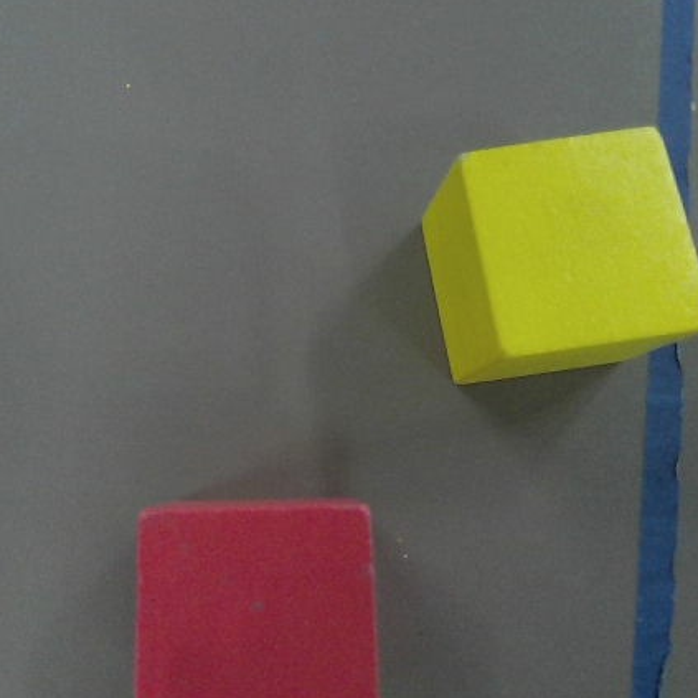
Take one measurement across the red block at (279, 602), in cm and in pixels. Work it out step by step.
Physical size ≈ 5.1 cm
Opposite edges: (137, 602), (375, 602)
Apparent size = 375 − 137 = 238 px
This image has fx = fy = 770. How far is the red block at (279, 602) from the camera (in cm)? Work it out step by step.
Distance from the camera = focal length × physical size ÷ apparent size = 770 × 5.1 ÷ 238 = 16.5 cm
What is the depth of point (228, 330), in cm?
22.1
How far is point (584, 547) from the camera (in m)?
0.205
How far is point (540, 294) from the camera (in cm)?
17.6
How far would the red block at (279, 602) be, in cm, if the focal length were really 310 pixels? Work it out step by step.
Distance from the camera = focal length × physical size ÷ apparent size = 310 × 5.1 ÷ 238 = 6.6 cm
